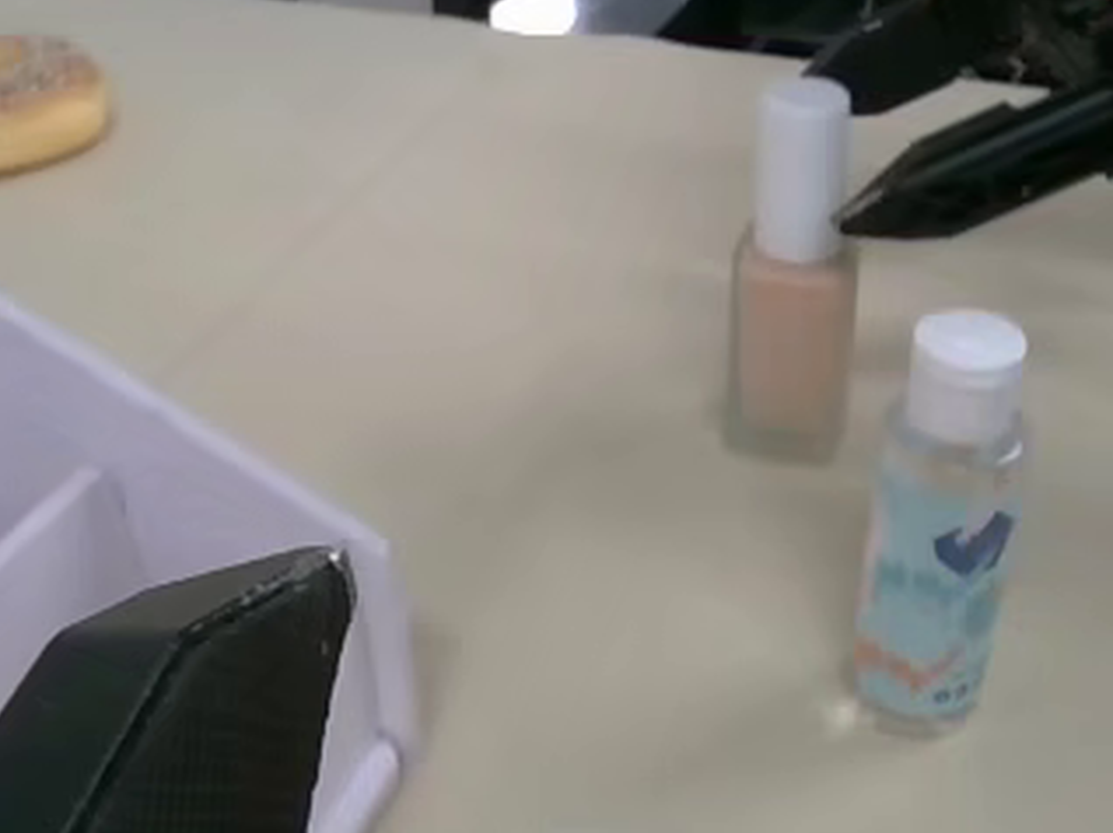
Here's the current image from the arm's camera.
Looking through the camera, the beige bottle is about 377 mm away.
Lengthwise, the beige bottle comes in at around 111 mm.
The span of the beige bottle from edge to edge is 33 mm.
